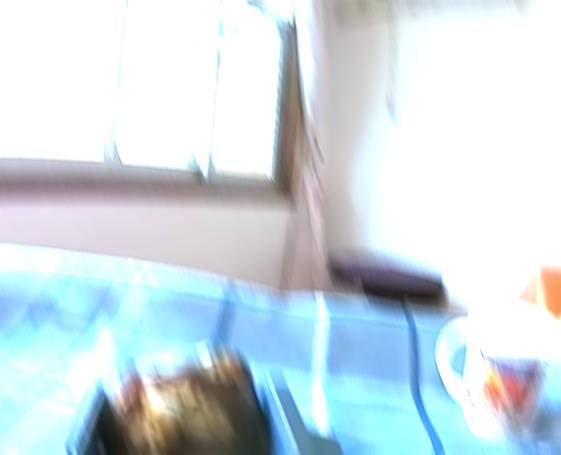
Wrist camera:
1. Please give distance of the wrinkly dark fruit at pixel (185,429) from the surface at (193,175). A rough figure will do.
6 feet
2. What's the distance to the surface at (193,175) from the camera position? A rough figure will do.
Approximately 6 feet.
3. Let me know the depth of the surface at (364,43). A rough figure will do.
It's roughly 9 feet from the lens.
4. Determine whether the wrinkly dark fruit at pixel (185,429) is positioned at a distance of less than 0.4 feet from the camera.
yes
